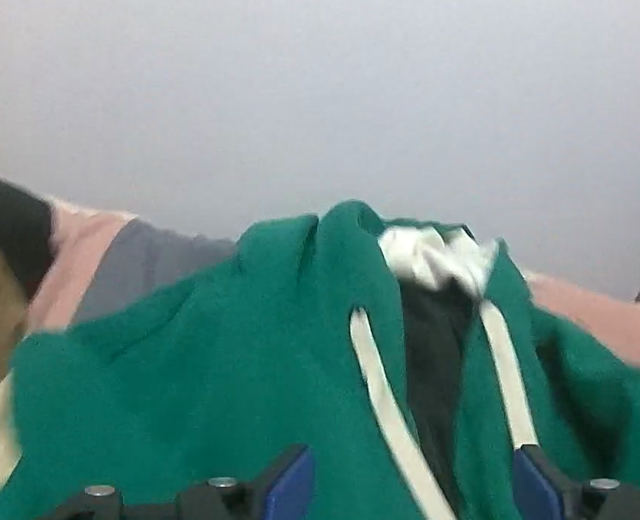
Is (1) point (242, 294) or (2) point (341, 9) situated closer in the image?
(1) point (242, 294)

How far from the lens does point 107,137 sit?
1.36 m

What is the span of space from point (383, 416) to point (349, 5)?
1147 millimetres

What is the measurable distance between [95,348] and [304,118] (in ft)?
3.70

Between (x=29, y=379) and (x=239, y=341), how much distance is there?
121 mm

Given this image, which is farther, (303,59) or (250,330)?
(303,59)

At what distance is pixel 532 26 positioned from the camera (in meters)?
1.24

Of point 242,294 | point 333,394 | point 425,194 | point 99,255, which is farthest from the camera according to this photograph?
point 425,194

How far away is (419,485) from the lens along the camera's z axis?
271 millimetres

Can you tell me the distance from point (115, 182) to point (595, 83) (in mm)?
1291

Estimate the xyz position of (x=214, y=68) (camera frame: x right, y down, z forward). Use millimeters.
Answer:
(-264, -464, 1290)

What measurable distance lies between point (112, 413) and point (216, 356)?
0.07 m

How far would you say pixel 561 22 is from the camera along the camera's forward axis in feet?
4.04

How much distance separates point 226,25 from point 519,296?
111.2 cm

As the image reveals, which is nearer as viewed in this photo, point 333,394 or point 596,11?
point 333,394

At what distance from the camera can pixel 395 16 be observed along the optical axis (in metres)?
1.24

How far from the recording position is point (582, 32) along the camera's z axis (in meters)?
1.24

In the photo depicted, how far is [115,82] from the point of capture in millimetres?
1289

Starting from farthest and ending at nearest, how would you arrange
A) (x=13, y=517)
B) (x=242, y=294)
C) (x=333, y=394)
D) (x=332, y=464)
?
(x=242, y=294) → (x=333, y=394) → (x=332, y=464) → (x=13, y=517)

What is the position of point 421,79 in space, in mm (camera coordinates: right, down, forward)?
(236, -449, 1319)

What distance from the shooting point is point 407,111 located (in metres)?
1.37

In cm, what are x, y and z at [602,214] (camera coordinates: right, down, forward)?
(82.4, -15.1, 151.0)

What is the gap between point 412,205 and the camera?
59.04 inches
